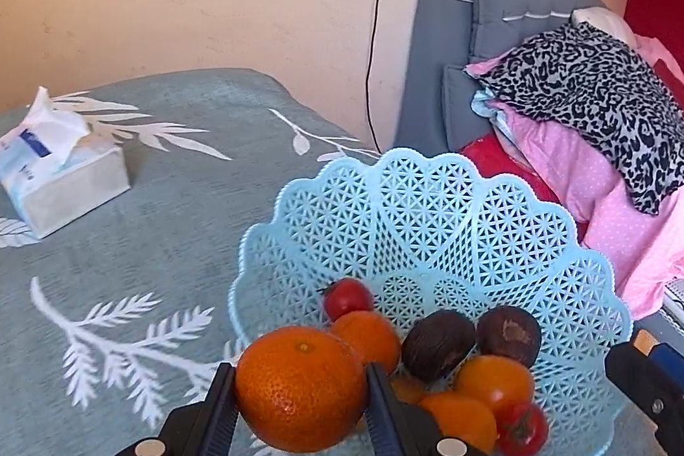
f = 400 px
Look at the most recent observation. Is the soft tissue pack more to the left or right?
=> left
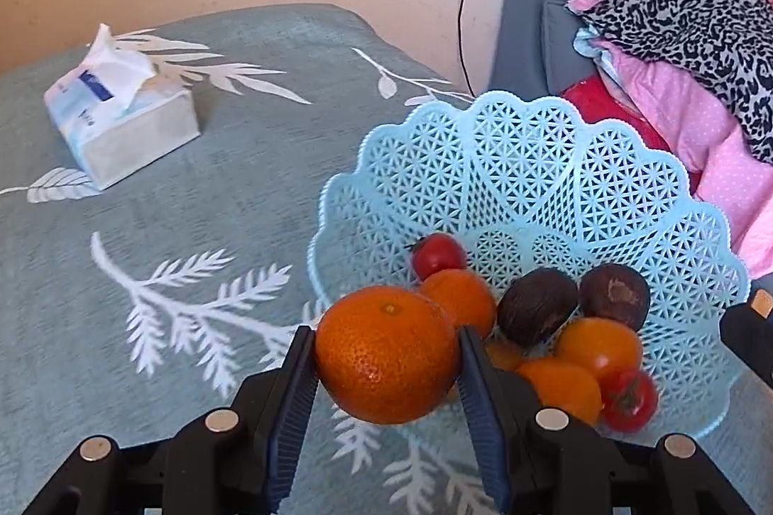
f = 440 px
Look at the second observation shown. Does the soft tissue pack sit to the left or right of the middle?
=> left
